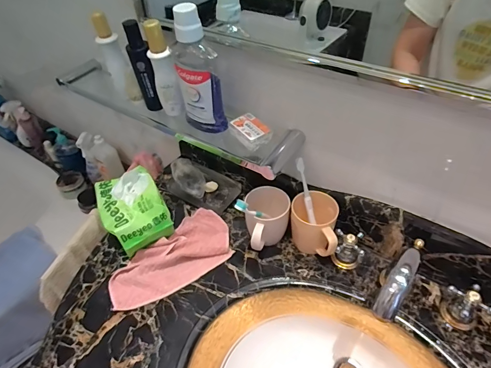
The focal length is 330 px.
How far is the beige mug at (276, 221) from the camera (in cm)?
64.4
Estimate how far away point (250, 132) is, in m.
0.588
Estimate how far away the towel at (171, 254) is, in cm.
63.9
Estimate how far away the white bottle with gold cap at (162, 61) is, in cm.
61.3
